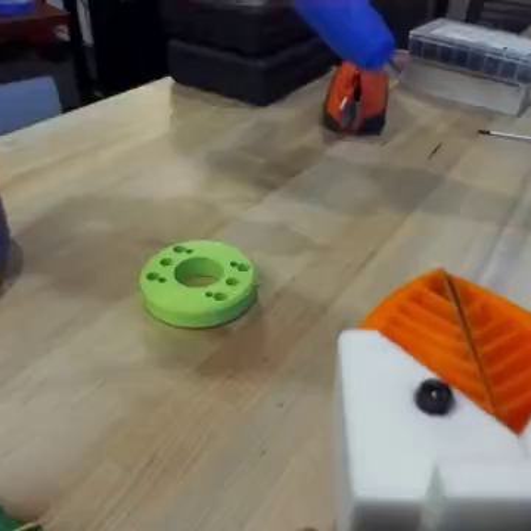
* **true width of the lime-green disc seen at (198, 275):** 0.085 meters
